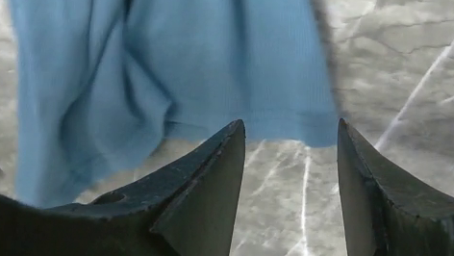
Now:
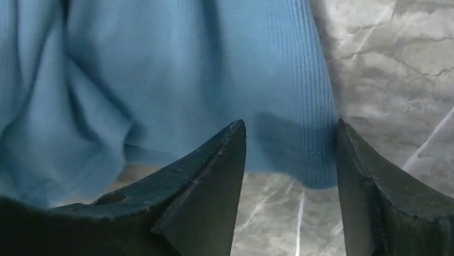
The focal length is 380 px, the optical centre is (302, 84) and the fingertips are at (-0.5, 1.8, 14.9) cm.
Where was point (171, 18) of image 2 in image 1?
[210, 14]
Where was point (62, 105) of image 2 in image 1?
[117, 86]
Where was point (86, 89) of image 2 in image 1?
[137, 73]
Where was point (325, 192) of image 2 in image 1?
[326, 154]
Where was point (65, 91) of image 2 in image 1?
[122, 75]
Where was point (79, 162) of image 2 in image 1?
[125, 136]
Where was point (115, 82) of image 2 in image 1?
[161, 68]
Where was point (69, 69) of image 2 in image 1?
[126, 58]
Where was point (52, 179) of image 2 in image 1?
[100, 153]
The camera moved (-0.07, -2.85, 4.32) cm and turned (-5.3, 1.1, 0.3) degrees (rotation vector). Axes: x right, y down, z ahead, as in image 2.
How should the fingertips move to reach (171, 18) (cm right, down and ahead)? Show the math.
Same point in image 1: (210, 14)
Lens distortion: small
Corrected for the turn = (210, 14) rotated by (5.3, -1.1, -0.3) degrees = (200, -23)
Shift in y = -23 - 18 = -41 px
Pixels from centre = -23 - 84 = -107 px
Depth = (focal length * move down - pixels from centre * move ahead) / shift = (380 * (-2.85) - (-107) * 4.32) / (-41) = (-1083 - (-462.24)) / (-41) = -620.76 / (-41) = 15.1 cm
Right of the camera = (x - centre x) * depth / focal length = (171 - 302) * 15.1 / 380 = -5.2 cm
Down from the camera = (y - centre y) * depth / focal length = (18 - 84) * 15.1 / 380 = -2.6 cm
From the fingertips = (right, down, depth) - fingertips = (-5.2, -2.6, 15.1) - (-0.5, 1.8, 14.9) = (-4.7, -4.4, 0.2) cm
Is that point where the fingertips would close? no
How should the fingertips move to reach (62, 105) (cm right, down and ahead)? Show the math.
Same point in image 1: (117, 86)
Lens distortion: small
Corrected for the turn = (117, 86) rotated by (5.3, -1.1, -0.3) degrees = (107, 52)
Shift in y = 52 - 105 = -53 px
Pixels from centre = 52 - 84 = -32 px
Depth = (focal length * move down - pixels from centre * move ahead) / shift = (380 * (-2.85) - (-32) * 4.32) / (-53) = (-1083 - (-138.24)) / (-53) = -944.76 / (-53) = 17.8 cm
Right of the camera ≈ -11.4 cm
Down from the camera ≈ 1.0 cm
From the fingertips = (right, down, depth) - fingertips = (-11.4, 1.0, 17.8) - (-0.5, 1.8, 14.9) = (-10.9, -0.8, 2.9) cm
Is that point where the fingertips would close? no
